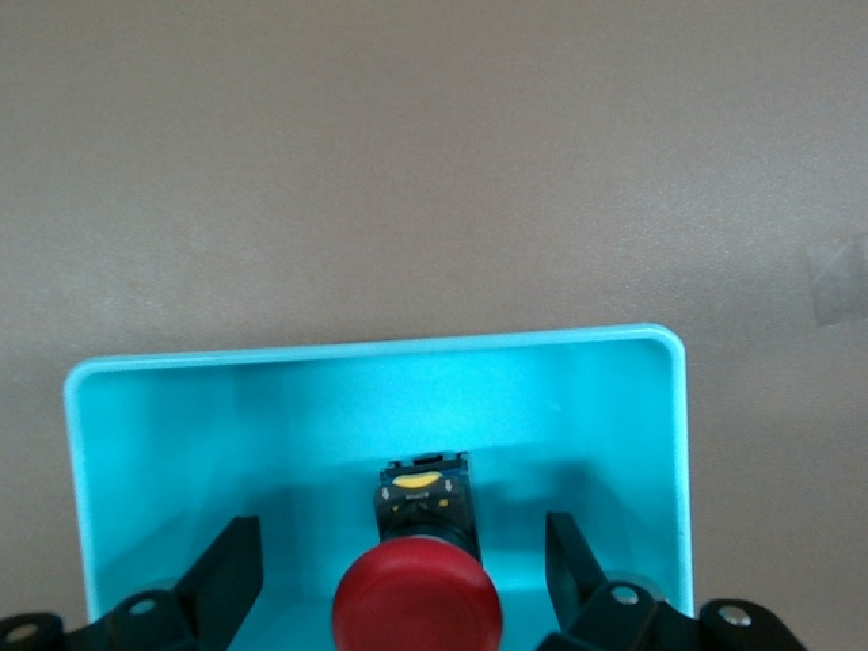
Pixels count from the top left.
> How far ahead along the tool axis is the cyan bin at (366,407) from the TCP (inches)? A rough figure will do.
about 1 inch
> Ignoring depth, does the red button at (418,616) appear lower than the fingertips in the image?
yes
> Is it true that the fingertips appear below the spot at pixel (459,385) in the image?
yes
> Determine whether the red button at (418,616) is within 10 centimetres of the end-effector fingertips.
yes
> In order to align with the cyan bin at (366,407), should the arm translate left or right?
left
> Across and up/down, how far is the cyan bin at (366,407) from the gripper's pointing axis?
left 1.5 centimetres / up 3.2 centimetres
